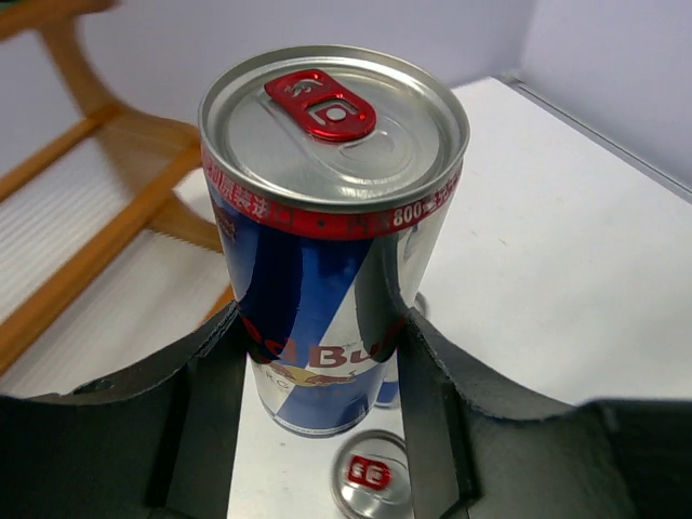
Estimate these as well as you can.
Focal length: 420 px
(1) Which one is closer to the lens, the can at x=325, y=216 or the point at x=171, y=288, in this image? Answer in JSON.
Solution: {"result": "can at x=325, y=216"}
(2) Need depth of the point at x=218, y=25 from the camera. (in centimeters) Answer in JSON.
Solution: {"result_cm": 51.1}
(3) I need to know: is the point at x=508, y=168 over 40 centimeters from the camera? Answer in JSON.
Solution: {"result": true}
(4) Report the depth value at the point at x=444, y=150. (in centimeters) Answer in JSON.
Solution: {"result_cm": 8.3}
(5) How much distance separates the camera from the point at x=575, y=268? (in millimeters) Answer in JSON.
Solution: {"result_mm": 493}
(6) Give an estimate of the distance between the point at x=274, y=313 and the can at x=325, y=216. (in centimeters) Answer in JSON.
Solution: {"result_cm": 3.6}
